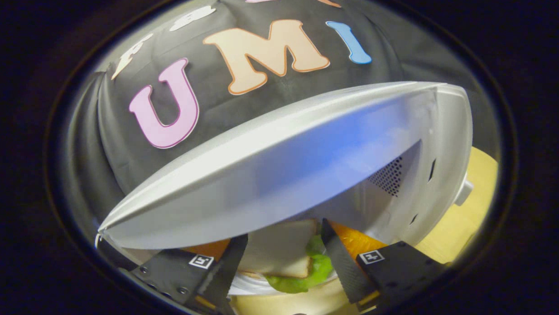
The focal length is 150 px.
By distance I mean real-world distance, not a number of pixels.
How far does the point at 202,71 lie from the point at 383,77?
2.358 ft

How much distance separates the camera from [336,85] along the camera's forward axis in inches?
16.43

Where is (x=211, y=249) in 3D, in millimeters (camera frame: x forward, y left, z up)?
(74, 49, -73)

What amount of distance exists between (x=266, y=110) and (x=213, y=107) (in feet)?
0.534

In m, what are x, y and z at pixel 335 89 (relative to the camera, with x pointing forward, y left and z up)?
(0.422, -0.192, 0.269)

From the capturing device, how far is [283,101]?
0.409 metres

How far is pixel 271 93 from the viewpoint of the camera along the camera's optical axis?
393mm

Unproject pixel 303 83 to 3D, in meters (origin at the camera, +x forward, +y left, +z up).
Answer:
(0.397, -0.075, 0.265)

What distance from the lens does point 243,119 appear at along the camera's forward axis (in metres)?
0.407

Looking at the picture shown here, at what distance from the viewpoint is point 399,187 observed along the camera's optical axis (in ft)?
0.284

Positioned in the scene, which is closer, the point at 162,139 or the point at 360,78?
the point at 162,139

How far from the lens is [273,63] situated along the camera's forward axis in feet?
1.169

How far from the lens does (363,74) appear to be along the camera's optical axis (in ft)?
1.363

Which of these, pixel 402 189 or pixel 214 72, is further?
pixel 214 72

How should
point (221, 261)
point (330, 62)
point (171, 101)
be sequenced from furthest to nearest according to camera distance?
point (330, 62) → point (171, 101) → point (221, 261)

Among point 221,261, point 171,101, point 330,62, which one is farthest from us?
point 330,62

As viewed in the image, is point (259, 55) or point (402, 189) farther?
point (259, 55)

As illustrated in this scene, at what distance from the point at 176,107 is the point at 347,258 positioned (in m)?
0.530

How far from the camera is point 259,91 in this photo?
1.263ft

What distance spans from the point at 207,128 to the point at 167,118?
15.7 centimetres

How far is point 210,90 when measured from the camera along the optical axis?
0.355 metres

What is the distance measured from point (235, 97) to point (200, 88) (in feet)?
0.402

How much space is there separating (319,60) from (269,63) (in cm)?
17.3
